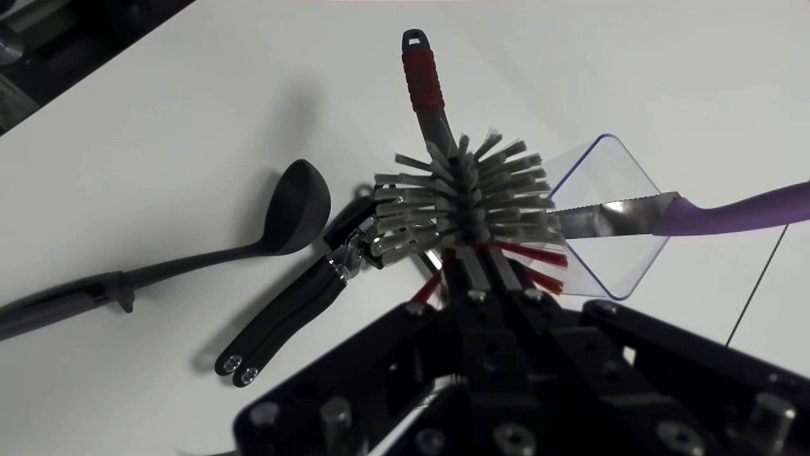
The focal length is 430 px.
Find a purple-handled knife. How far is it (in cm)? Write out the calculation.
Location: (662, 214)
Edge pixels: (680, 196), (683, 235)
Span in the image = sqrt((683 - 680)^2 + (235 - 196)^2) = 39 px
Physical span ≈ 3.2 cm
Depth = focal length * physical span / span in the image = 430 * 3.2 / 39 = 35.3 cm
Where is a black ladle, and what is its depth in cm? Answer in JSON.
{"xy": [299, 208], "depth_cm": 35.5}
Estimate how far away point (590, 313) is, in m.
0.119
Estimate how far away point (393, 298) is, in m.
0.450
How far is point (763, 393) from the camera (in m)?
0.090
